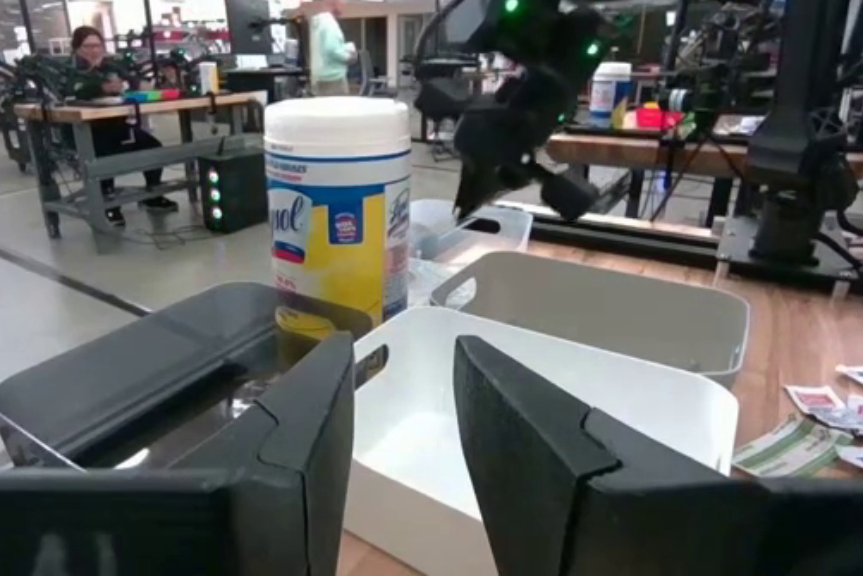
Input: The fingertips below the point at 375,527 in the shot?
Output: No
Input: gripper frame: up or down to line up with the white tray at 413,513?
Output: Down
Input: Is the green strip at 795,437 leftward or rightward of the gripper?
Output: Right
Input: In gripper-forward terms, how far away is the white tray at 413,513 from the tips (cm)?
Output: Around 11.2 centimeters
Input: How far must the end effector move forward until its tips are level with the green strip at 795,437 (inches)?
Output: Around 8.4 inches
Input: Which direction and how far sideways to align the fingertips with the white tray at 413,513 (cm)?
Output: Right by 1.4 centimeters
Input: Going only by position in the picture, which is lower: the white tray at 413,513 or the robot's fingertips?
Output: The white tray at 413,513
